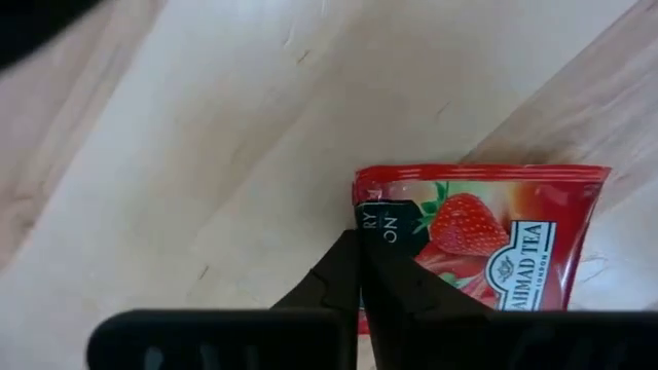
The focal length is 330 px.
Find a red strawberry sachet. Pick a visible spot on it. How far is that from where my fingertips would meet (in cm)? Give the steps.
Where the fingertips would meet: at (361, 246), depth ≈ 11.0 cm
Red strawberry sachet: at (487, 221), depth ≈ 9.8 cm
Forward = object depth - fingertip depth = 9.8 - 11.0 = -1.2 cm
Right of the fingertips ≈ 3.6 cm
Down from the fingertips ≈ -0.9 cm
Distance = √(forward² + right² + down²) = √((-1.2)² + 3.6² + (-0.9)²) = 3.9 cm
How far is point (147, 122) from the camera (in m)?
0.10
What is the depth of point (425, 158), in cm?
9.6
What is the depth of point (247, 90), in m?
0.09
